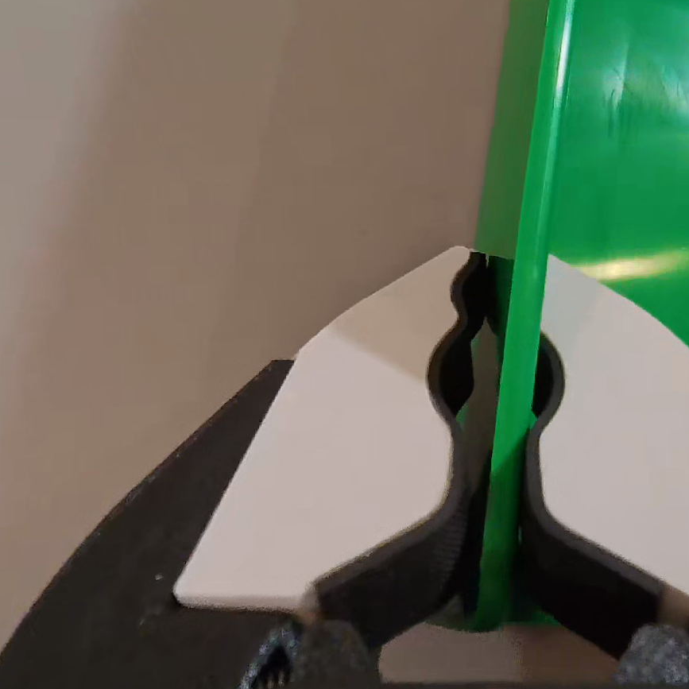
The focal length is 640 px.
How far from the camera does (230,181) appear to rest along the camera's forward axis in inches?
7.40

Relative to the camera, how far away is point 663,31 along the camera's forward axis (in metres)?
0.19

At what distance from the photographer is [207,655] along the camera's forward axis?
0.218ft

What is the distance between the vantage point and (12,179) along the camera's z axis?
0.612 ft

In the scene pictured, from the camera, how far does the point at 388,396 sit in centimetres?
9.0

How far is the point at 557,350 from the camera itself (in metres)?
0.09

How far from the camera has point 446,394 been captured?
9.6cm

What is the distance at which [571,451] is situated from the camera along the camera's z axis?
0.248ft

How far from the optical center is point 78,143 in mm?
188
